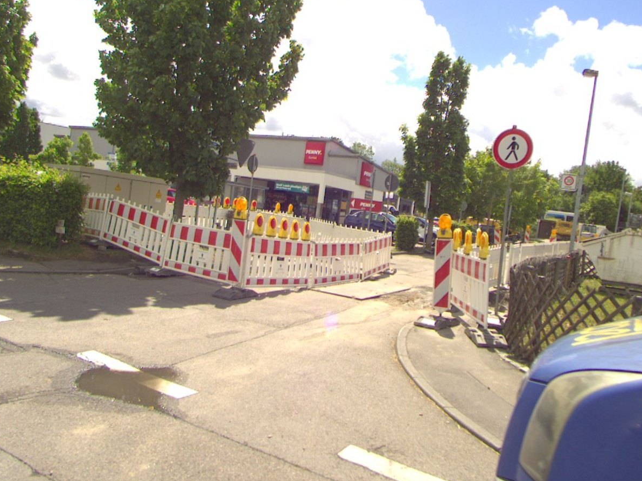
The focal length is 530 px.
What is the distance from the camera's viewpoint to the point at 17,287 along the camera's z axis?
8170 mm

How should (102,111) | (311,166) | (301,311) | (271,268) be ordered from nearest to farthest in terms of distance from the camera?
(301,311), (102,111), (271,268), (311,166)

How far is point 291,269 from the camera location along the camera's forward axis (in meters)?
14.5

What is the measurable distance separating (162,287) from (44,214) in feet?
10.8

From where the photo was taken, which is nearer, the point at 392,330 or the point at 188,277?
the point at 392,330

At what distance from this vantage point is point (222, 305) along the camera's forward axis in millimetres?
8352

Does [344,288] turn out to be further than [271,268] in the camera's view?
No

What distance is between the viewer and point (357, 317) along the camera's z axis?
27.9ft

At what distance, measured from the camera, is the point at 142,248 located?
41.7 ft

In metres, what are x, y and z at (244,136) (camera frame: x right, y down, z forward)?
(-1.73, -2.26, 11.95)

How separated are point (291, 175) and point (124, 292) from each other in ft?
117

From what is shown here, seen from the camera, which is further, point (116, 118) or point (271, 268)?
point (271, 268)

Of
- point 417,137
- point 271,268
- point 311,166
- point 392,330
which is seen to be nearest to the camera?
point 392,330

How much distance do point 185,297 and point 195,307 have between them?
0.77 meters

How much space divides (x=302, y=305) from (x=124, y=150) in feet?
21.4

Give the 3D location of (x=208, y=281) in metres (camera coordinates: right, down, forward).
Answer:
(-2.32, 0.82, 11.05)

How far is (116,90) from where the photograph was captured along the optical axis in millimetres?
12239

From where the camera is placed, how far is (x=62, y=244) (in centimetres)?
1100

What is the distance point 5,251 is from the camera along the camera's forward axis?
35.8ft

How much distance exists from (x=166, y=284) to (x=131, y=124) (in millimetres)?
5264

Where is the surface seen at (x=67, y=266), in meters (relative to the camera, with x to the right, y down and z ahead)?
(-4.84, 0.48, 10.17)

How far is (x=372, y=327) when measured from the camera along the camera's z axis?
786 centimetres

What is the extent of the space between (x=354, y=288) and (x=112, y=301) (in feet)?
17.1
